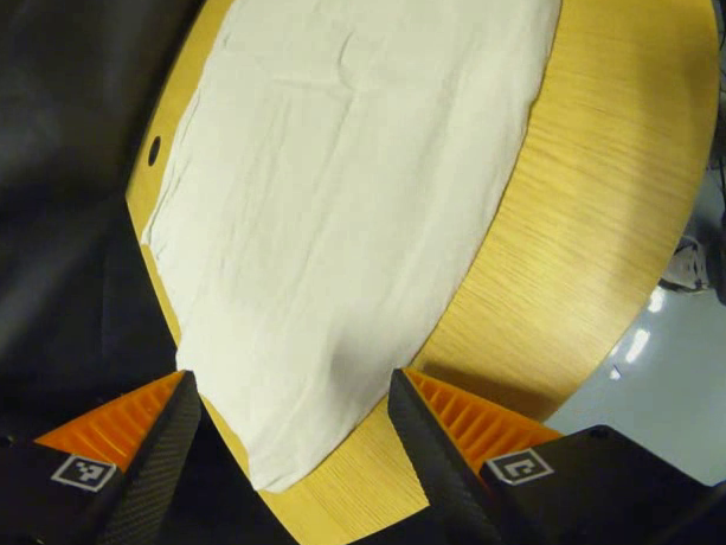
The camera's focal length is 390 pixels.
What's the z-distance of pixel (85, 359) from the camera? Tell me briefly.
From where the picture was taken, pixel (85, 359) is about 60.0 centimeters away.

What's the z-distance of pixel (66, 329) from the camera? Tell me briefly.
From where the picture was taken, pixel (66, 329) is about 56.0 centimeters away.

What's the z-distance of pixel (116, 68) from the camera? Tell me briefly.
From where the picture was taken, pixel (116, 68) is about 44.0 centimeters away.

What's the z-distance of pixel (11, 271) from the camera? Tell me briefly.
From where the picture was taken, pixel (11, 271) is about 45.0 centimeters away.

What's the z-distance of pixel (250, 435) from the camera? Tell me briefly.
From where the picture was taken, pixel (250, 435) is about 25.0 centimeters away.

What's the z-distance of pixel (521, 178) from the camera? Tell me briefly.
From where the picture was taken, pixel (521, 178) is about 14.4 centimeters away.

